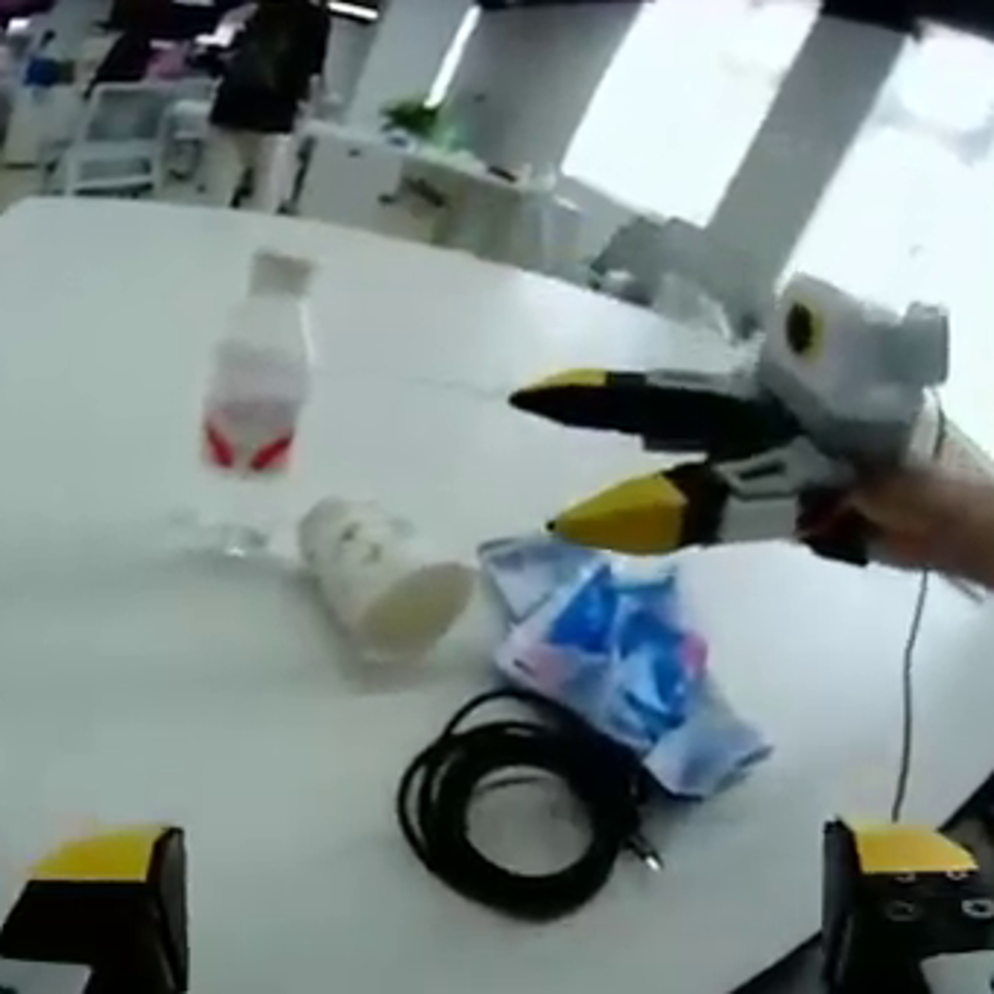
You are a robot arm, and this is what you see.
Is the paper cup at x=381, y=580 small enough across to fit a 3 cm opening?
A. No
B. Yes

A. No

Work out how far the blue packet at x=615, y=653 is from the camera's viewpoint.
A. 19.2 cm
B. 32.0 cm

B. 32.0 cm

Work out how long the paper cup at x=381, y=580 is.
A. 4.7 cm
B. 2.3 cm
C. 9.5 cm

C. 9.5 cm

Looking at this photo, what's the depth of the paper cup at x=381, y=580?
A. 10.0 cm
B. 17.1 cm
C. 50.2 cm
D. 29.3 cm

D. 29.3 cm

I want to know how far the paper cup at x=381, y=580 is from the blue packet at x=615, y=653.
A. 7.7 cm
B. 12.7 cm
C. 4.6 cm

B. 12.7 cm

